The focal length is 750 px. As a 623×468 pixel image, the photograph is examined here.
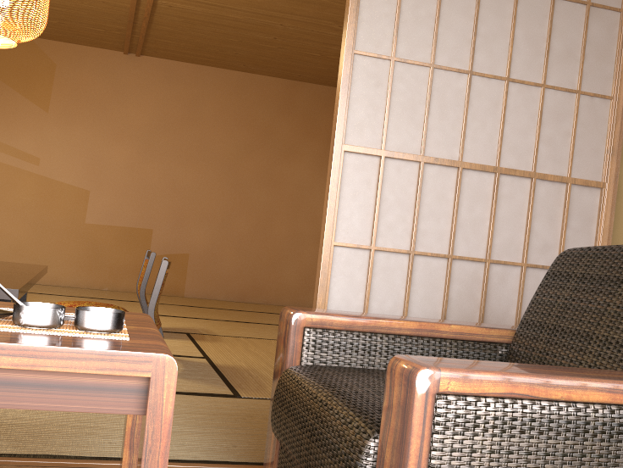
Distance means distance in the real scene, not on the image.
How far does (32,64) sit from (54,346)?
7.22m

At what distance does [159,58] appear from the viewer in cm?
796

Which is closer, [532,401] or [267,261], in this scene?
[532,401]

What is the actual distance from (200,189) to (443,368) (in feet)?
23.4

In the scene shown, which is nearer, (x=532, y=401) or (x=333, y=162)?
(x=532, y=401)

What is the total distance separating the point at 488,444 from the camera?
1142mm

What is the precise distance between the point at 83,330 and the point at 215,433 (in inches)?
57.3

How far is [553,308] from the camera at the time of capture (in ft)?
6.13

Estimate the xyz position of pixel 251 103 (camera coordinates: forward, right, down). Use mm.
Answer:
(8244, -655, -1422)

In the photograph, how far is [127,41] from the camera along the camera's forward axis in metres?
7.29

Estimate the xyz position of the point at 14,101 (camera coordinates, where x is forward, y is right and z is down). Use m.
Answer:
(7.57, -3.01, -1.34)

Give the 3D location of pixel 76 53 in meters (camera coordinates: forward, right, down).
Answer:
(7.73, -2.43, -1.86)

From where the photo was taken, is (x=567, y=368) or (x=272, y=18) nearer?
(x=567, y=368)

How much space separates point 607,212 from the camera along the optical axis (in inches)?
101

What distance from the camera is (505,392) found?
1.15 metres

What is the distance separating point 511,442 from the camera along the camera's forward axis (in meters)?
1.15

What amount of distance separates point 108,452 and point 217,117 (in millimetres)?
6208

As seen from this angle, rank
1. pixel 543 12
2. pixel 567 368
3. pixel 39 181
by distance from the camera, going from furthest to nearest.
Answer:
pixel 39 181 → pixel 543 12 → pixel 567 368

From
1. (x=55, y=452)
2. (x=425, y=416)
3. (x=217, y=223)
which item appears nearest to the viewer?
(x=425, y=416)

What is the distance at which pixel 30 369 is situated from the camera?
1080 mm

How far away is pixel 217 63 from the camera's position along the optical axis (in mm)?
7920

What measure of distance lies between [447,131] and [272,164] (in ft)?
17.1

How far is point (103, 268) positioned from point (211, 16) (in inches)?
118
